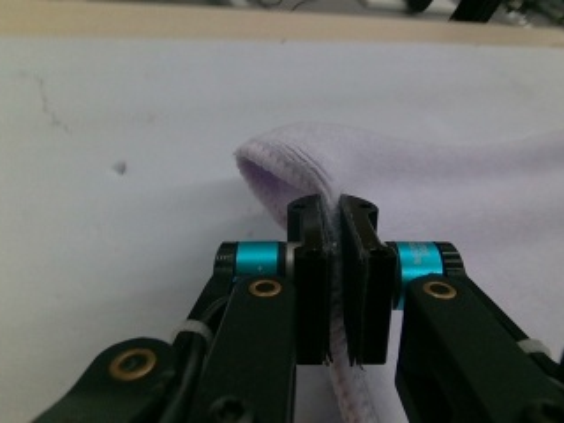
**Looking at this photo, would you say pixel 499,180 is nearer to the camera than pixel 441,129?
[1] No
[2] Yes**
2

**Pixel 399,92 vs pixel 20,383: is the first one farther from the camera?
[1] No
[2] Yes**
2

**Is pixel 244,39 in front of pixel 473,205, as seen from the camera?
[1] No
[2] Yes**
1

**What's the range from the camera to pixel 506,323?
[1] 0.03 metres
[2] 0.07 metres**
2

**Tell me how far it is between pixel 20,383 and pixel 473,205.
[1] 0.14 metres
[2] 0.20 metres**
2

